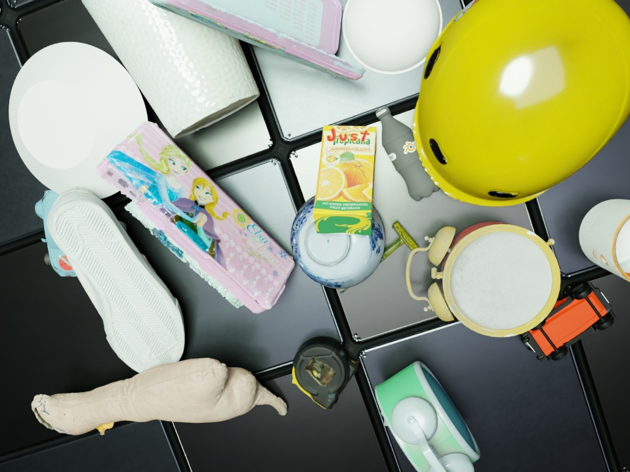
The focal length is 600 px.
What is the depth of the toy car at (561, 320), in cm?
67.1
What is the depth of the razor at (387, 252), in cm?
69.4
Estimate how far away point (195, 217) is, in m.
0.62
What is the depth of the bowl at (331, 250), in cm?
66.9
